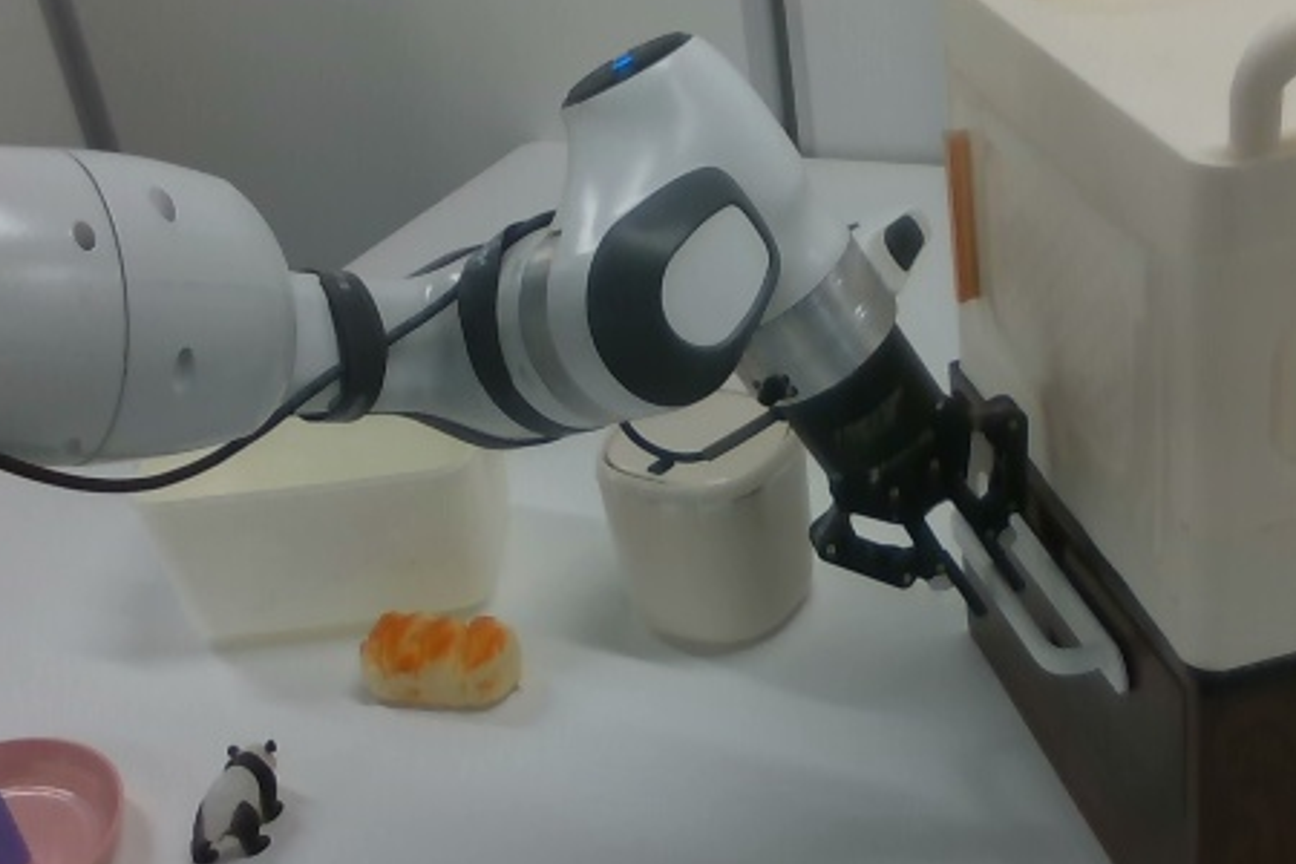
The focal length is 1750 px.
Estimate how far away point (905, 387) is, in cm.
86.8
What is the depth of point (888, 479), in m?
0.91
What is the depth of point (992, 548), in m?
0.94
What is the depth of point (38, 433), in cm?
57.3
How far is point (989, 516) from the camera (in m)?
0.93
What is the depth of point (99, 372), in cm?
57.0
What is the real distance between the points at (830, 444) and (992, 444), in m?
0.09
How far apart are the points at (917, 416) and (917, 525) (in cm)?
7.1
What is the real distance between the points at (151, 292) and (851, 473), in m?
0.40
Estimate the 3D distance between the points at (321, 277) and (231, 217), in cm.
16.1
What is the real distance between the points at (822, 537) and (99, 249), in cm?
45.0
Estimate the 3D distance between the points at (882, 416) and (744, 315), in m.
0.13
